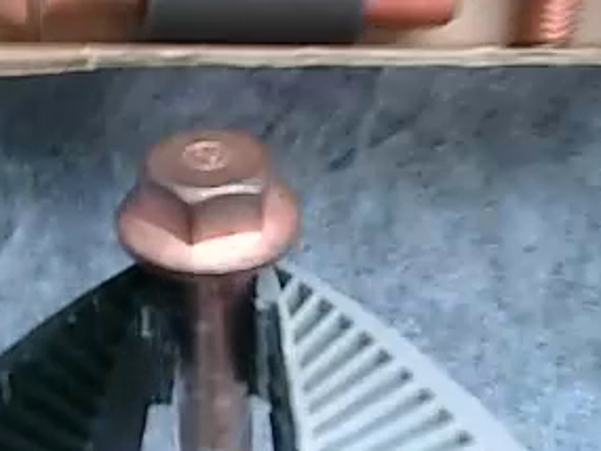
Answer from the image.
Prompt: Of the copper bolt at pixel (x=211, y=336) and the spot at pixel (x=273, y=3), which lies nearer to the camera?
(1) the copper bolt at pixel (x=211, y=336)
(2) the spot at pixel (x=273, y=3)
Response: 1

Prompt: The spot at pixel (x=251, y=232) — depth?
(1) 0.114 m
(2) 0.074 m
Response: 1

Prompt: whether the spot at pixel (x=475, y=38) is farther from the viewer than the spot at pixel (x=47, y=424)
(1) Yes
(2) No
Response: 1

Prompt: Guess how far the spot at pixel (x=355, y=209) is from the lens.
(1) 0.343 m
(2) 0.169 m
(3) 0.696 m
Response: 2

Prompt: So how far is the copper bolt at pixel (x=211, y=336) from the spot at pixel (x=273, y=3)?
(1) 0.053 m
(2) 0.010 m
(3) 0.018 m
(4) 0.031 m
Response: 1

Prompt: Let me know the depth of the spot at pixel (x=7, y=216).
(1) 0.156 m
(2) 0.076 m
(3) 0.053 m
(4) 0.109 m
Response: 1

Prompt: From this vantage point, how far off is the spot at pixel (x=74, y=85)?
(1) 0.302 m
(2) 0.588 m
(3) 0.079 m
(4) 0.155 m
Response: 4

